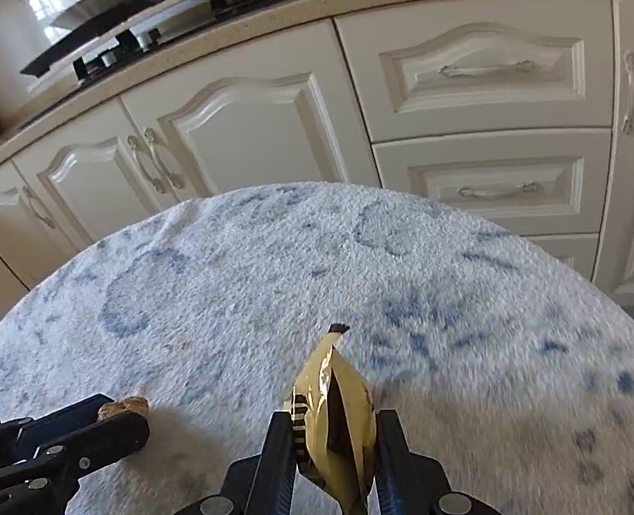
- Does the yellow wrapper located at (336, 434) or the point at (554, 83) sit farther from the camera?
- The point at (554, 83)
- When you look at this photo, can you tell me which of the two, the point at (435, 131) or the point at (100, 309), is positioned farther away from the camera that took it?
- The point at (435, 131)
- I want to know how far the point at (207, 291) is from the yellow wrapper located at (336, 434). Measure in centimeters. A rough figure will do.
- 15 cm
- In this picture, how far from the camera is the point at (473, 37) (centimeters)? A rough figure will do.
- 50 cm
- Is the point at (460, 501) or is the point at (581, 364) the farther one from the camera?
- The point at (581, 364)
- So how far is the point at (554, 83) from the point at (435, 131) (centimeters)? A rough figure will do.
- 20 cm
